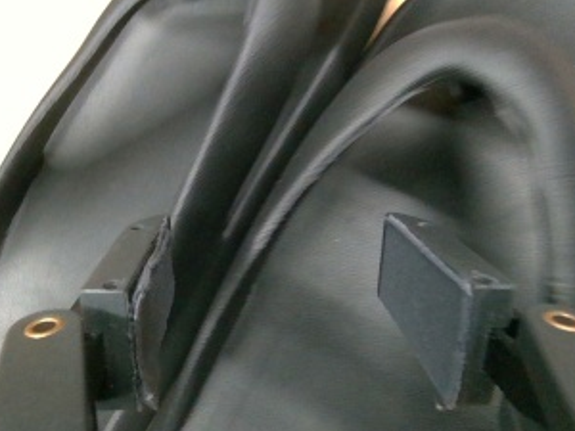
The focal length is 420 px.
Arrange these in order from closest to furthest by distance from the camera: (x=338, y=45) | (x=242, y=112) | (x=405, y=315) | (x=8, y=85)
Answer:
(x=405, y=315), (x=242, y=112), (x=338, y=45), (x=8, y=85)

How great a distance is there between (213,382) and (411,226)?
99 mm

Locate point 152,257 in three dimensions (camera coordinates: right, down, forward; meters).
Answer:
(-0.027, 0.008, 0.081)

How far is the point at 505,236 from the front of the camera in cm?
14.1

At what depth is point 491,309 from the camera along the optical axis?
0.242 ft

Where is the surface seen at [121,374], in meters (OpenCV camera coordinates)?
(-0.029, 0.028, 0.069)

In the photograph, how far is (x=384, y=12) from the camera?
175 mm

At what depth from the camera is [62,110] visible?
6.53 inches

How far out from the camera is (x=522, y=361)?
2.63 inches

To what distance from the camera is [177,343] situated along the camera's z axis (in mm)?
144

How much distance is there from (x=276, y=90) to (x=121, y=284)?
0.093 metres

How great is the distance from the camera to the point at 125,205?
16.5 centimetres

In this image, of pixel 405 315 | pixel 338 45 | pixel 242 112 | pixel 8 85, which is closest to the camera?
pixel 405 315

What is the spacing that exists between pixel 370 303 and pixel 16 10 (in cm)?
26.9

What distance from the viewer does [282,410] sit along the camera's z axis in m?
0.150

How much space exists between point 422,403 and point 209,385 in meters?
0.074

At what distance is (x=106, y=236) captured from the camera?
0.535 ft

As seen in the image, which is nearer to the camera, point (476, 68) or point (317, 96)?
point (476, 68)

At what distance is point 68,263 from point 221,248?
67mm

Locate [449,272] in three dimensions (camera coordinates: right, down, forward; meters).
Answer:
(0.029, 0.010, 0.079)

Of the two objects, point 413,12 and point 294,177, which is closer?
point 294,177

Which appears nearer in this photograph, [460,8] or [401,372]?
[401,372]
